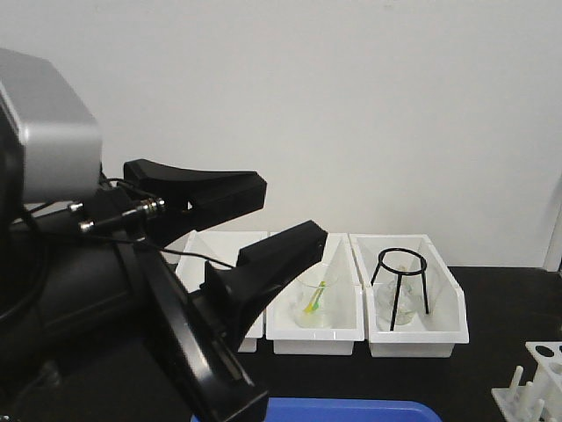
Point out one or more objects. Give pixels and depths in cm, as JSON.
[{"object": "glass beaker in middle bin", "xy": [315, 314], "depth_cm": 80.5}, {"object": "black wire tripod stand", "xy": [379, 258], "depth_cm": 85.8}]
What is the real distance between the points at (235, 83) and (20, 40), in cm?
38.9
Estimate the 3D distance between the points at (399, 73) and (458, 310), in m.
0.430
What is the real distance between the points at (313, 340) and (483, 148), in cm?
50.6
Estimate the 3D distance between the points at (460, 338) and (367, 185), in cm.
34.2
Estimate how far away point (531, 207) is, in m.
0.895
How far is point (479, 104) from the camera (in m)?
0.817
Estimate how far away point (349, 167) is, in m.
0.864
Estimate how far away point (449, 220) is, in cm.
91.7
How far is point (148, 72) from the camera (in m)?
0.804
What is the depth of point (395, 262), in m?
0.867
